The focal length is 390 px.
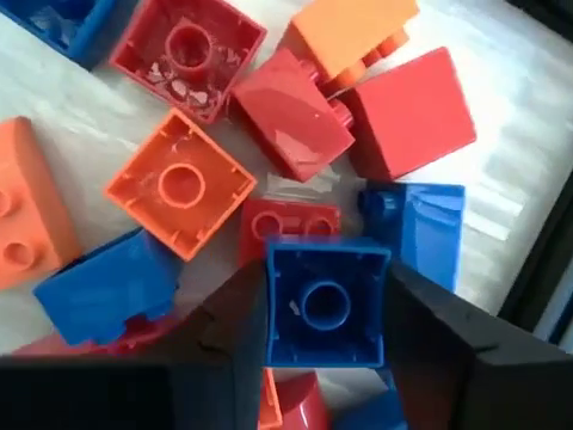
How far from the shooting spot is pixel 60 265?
11.2cm

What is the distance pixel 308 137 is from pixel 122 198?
0.055 m

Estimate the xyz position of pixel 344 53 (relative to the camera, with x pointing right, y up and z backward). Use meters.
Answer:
(0.016, 0.045, -0.107)

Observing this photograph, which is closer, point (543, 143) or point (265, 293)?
point (265, 293)

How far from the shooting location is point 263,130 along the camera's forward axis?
106 millimetres

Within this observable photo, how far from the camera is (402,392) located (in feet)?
0.280

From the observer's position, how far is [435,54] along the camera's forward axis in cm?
11.2

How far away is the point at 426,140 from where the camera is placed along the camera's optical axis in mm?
114

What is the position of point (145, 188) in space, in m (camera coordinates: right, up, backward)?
(-0.041, 0.008, -0.112)

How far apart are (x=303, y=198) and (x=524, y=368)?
0.098 meters

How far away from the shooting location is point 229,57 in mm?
113

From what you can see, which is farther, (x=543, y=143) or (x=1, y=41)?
(x=543, y=143)

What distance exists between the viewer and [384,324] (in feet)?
0.307

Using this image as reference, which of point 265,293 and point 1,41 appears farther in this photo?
point 1,41

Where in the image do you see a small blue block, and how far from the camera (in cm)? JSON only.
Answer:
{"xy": [324, 302], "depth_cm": 10.8}

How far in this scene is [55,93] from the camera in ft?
0.408

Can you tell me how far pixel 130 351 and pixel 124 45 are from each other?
0.277 feet
